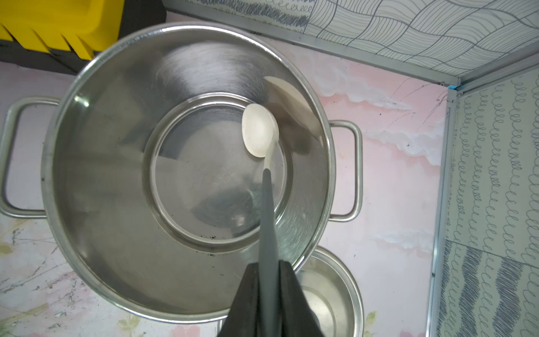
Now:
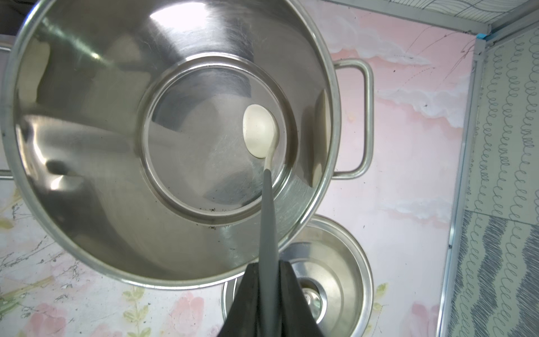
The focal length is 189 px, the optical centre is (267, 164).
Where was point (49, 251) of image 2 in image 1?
[46, 278]
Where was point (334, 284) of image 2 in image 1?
[327, 312]
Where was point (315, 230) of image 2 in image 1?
[309, 258]
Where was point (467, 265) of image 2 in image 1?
[449, 293]
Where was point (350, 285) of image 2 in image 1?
[342, 313]
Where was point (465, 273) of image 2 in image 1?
[447, 301]
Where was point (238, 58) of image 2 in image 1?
[243, 98]
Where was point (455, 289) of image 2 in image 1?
[440, 317]
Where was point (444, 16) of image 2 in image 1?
[422, 69]
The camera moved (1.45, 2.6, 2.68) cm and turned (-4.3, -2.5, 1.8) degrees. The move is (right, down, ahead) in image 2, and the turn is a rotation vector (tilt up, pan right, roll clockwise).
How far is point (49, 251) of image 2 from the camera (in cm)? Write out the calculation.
In image 1: (46, 278)
Lens distortion: small, but non-square pixels can throw off triangulation
Depth by eye ≈ 30.4 cm
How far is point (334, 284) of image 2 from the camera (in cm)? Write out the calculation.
In image 1: (327, 312)
Lens distortion: small, but non-square pixels can throw off triangulation
Depth by eye ≈ 32.1 cm
